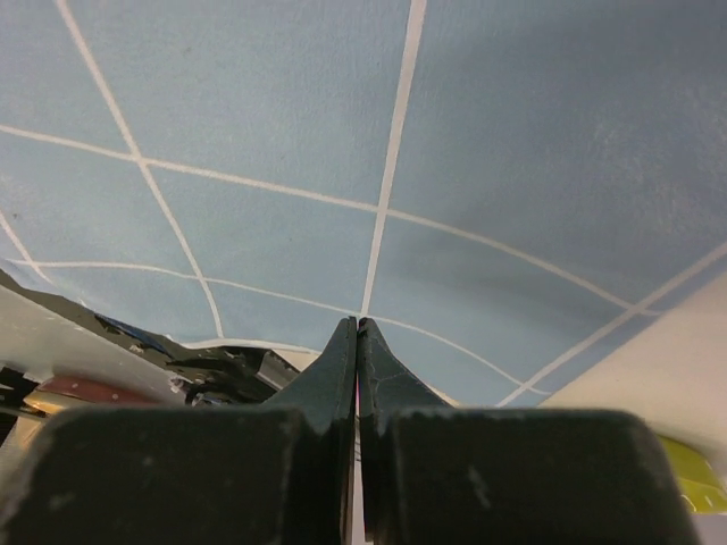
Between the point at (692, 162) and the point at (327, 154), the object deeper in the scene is the point at (327, 154).
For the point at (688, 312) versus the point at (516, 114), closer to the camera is the point at (516, 114).
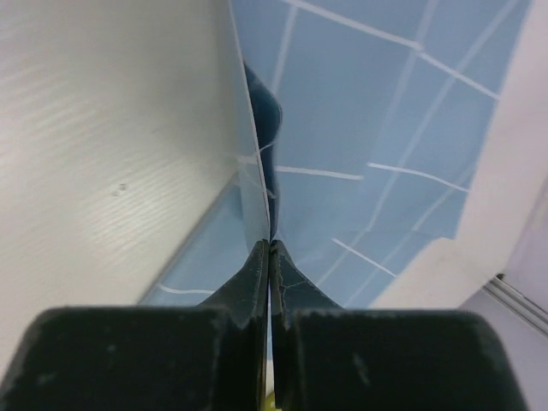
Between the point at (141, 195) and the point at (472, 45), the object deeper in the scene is the point at (472, 45).
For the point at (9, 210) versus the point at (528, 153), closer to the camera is the point at (9, 210).
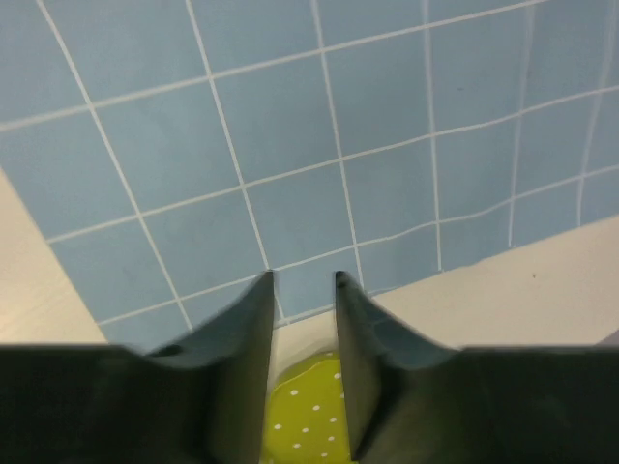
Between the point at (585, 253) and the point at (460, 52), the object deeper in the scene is the point at (585, 253).
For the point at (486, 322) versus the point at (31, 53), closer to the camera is the point at (31, 53).
